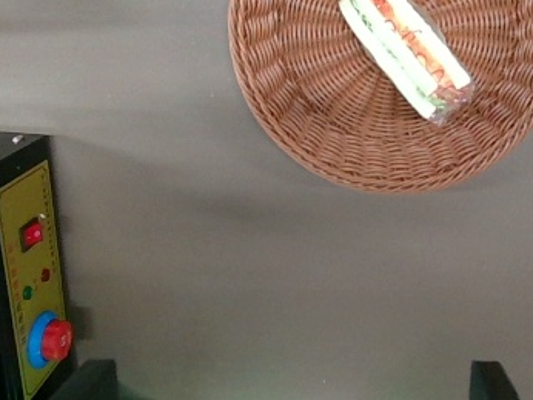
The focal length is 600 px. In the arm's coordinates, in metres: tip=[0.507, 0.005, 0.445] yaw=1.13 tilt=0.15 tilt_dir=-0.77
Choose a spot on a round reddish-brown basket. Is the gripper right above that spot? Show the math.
Round reddish-brown basket: at (291, 94)
Spot straight below the gripper: (349, 95)
Gap right in the image ≈ -0.055 m
Gap up in the image ≈ 0.003 m
Image right, in the arm's axes = (cos(yaw), sin(yaw)) = (cos(1.13), sin(1.13)) = (0.427, 0.904)
Image up, in the arm's axes = (-sin(yaw), cos(yaw)) = (-0.904, 0.427)
Move = gap right × image right + gap up × image up = -0.055 × (0.427, 0.904) + 0.003 × (-0.904, 0.427) = (-0.026, -0.048) m
New position = tip + move = (0.507, 0.005) + (-0.026, -0.048) = (0.481, -0.043) m
Distance to move = √((-0.026)² + (-0.048)²) = 0.055 m
Lined up (within 0.02 m)? 0.055 ≥ 0.02, so no
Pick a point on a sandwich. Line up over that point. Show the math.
Sandwich: at (404, 45)
Spot straight below the gripper: (349, 95)
Gap right in the image ≈ 0.047 m
Gap up in the image ≈ 0.055 m
Image right, in the arm's axes = (cos(yaw), sin(yaw)) = (cos(1.13), sin(1.13)) = (0.427, 0.904)
Image up, in the arm's axes = (-sin(yaw), cos(yaw)) = (-0.904, 0.427)
Move = gap right × image right + gap up × image up = 0.047 × (0.427, 0.904) + 0.055 × (-0.904, 0.427) = (-0.030, 0.066) m
New position = tip + move = (0.507, 0.005) + (-0.030, 0.066) = (0.477, 0.071) m
Distance to move = √((-0.030)² + 0.066²) = 0.072 m
Already lined up (within 0.02 m)? 0.072 ≥ 0.02, so no
